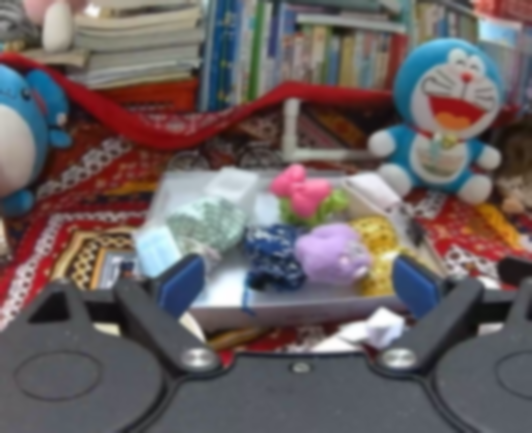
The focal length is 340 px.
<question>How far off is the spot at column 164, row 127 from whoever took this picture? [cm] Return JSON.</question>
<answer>{"result_cm": 48.2}</answer>
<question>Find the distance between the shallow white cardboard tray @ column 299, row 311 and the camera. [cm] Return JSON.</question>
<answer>{"result_cm": 28.1}</answer>
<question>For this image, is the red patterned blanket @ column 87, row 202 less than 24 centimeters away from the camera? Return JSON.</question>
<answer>{"result": false}</answer>
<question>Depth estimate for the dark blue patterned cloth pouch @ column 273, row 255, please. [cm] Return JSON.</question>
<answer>{"result_cm": 32.7}</answer>
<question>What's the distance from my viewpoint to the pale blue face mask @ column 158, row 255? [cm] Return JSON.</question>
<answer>{"result_cm": 30.2}</answer>
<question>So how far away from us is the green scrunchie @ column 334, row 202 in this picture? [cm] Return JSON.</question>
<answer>{"result_cm": 39.0}</answer>
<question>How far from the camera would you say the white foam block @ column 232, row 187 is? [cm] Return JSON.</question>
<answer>{"result_cm": 38.3}</answer>
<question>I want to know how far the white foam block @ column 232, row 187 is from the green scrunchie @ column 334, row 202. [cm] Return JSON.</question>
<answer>{"result_cm": 11.8}</answer>
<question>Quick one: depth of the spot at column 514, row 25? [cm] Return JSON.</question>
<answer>{"result_cm": 52.3}</answer>
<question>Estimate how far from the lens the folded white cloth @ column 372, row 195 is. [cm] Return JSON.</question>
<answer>{"result_cm": 38.6}</answer>
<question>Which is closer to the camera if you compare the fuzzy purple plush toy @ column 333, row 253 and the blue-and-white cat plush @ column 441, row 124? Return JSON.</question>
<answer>{"result": "fuzzy purple plush toy"}</answer>
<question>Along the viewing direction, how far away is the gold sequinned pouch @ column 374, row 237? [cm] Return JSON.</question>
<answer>{"result_cm": 34.6}</answer>
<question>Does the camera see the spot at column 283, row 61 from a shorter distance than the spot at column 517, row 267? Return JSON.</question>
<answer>{"result": false}</answer>
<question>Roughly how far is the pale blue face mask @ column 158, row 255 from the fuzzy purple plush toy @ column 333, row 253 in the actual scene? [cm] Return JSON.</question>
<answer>{"result_cm": 15.7}</answer>
